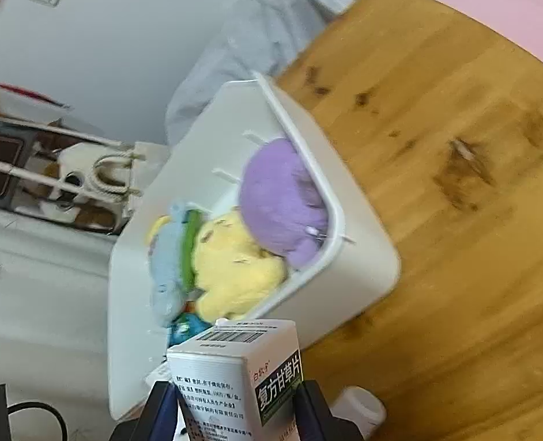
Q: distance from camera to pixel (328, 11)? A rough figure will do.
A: Maybe 21 inches.
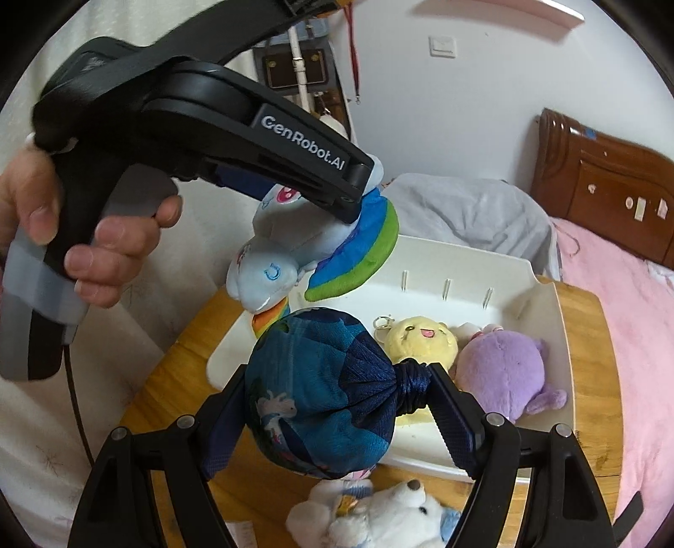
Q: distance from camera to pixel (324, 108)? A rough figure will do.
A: Maybe 23 inches.
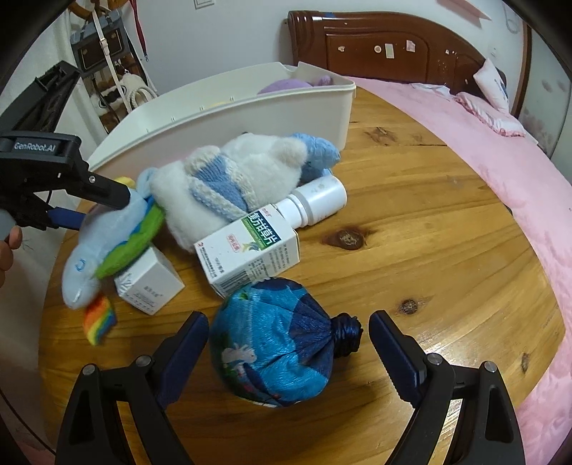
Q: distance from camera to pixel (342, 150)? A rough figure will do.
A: Maybe 9 inches.
